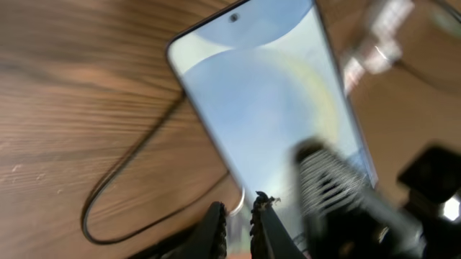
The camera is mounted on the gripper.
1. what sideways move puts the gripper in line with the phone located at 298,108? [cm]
3.7 right
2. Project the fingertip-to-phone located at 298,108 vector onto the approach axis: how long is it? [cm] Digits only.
4.7
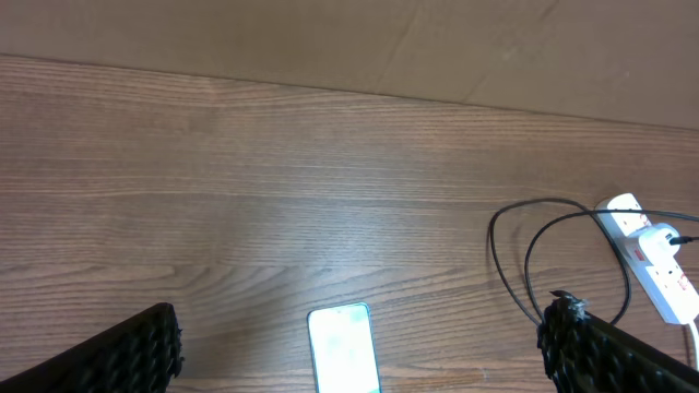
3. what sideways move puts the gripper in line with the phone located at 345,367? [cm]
0.6 left
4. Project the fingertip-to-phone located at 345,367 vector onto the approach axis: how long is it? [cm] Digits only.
21.9
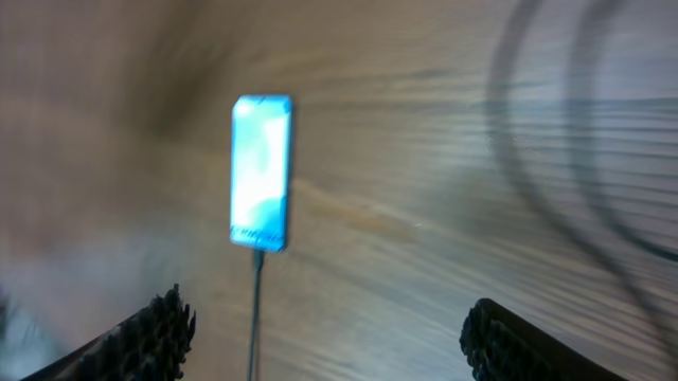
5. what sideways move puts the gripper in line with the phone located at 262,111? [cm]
7.8 left
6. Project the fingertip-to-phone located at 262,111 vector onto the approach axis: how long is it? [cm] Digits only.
28.2
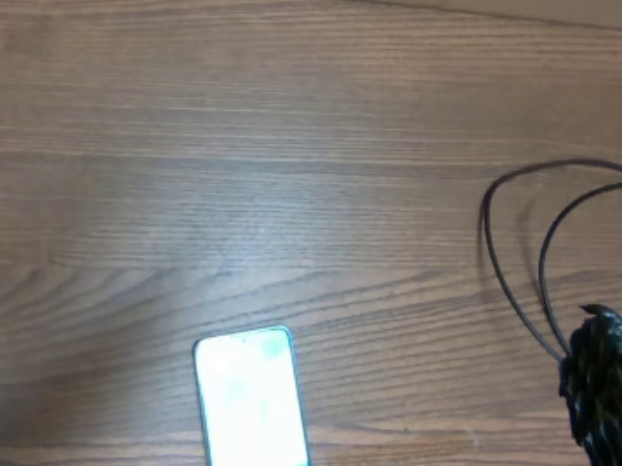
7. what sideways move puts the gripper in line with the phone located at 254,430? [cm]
0.6 left
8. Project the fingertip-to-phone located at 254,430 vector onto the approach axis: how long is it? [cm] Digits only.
21.8
